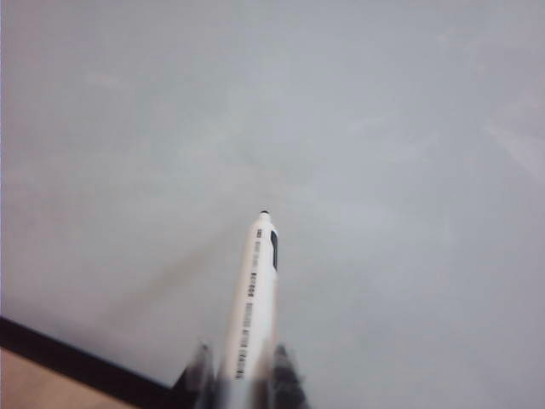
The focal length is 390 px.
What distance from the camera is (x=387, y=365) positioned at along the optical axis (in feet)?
1.137

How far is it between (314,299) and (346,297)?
1.15 inches

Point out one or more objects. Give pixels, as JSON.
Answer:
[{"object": "whiteboard", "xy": [383, 153]}, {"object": "pen", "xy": [253, 294]}]

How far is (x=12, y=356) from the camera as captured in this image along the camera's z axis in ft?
1.682

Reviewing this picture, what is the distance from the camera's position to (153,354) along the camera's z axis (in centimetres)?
45.5

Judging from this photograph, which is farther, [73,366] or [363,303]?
[73,366]

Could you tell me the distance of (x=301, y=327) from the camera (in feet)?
1.204

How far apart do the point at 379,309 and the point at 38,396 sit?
42.0 centimetres

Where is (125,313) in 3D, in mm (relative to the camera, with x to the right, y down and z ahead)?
(-177, 128, 454)

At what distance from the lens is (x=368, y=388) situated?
0.361 meters

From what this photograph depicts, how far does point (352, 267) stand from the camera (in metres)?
0.337

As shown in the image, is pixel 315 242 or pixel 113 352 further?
pixel 113 352

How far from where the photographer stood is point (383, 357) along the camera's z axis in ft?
1.135

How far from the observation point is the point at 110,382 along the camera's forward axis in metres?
0.484

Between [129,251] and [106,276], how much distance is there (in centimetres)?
5.0

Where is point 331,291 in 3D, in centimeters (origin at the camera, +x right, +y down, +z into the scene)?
(4.9, 7.9, 34.6)

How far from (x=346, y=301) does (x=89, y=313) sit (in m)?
0.324
